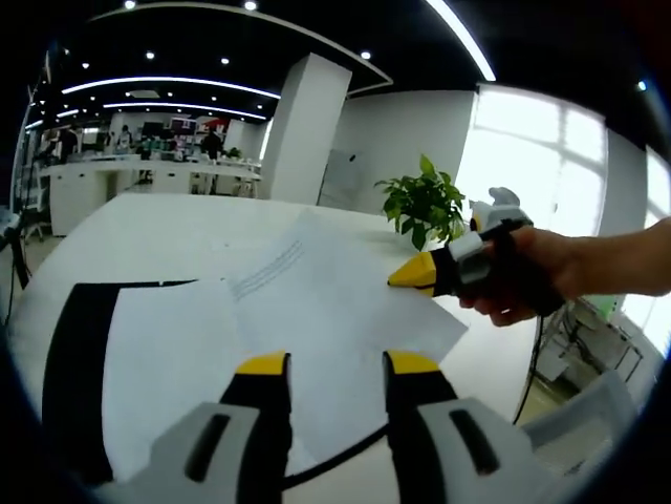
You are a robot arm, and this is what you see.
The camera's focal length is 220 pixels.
Q: Does the surface at 201,117 appear closer to the camera than the potted plant at pixel 425,210 in this picture? Answer in JSON.
A: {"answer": false}
Q: Does the surface at 214,156 appear closer to the camera than the surface at 317,116 in this picture? Answer in JSON.
A: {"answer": false}
Q: Does the surface at 323,182 appear closer to the camera than the surface at 505,142 in this picture? Answer in JSON.
A: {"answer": false}
Q: Does the surface at 381,243 appear closer to the camera than the surface at 346,89 in this picture? Answer in JSON.
A: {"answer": true}
Q: What's the length of the vector from the potted plant at pixel 425,210 to the surface at 323,182? Use m. Answer in JSON.
A: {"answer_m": 3.23}
Q: Can you estimate how far the surface at 201,117 is from the surface at 346,89? Use m. Answer in JSON.
A: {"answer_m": 5.14}
